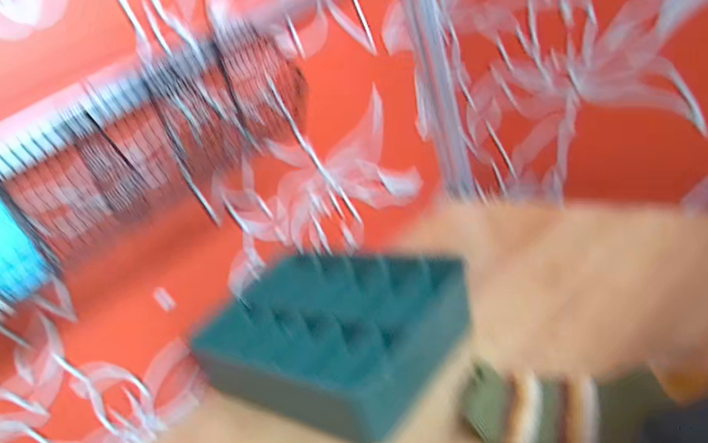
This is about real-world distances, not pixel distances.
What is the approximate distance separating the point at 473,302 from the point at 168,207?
40.8 cm

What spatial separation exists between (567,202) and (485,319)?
1.123 feet

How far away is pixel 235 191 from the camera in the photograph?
30.06 inches

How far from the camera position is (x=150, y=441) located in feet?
2.132

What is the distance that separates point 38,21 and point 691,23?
745 millimetres

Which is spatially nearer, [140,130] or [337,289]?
[140,130]

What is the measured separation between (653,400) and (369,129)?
558mm

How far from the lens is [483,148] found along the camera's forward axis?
1011 millimetres

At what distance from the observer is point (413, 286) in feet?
2.198

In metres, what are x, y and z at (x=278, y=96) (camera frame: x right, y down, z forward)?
(-0.115, -0.165, 0.797)

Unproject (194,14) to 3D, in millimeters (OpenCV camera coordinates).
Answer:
(-208, -247, 696)

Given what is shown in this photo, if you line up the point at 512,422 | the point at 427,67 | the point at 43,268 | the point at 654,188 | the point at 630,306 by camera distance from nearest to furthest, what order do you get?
the point at 43,268
the point at 512,422
the point at 630,306
the point at 654,188
the point at 427,67

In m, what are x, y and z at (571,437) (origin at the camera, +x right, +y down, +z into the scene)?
(0.178, 0.174, 0.488)

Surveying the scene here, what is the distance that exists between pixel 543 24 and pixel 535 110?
0.119 m

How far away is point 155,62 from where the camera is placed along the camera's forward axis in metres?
0.642

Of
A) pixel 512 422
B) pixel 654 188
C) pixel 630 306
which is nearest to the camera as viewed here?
pixel 512 422

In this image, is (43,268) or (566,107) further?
(566,107)

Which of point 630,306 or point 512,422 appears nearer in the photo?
point 512,422

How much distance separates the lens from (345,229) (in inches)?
35.78

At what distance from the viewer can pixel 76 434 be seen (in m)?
0.614

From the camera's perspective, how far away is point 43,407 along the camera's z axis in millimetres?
586

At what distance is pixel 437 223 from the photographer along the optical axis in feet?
3.107

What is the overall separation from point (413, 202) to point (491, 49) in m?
0.249
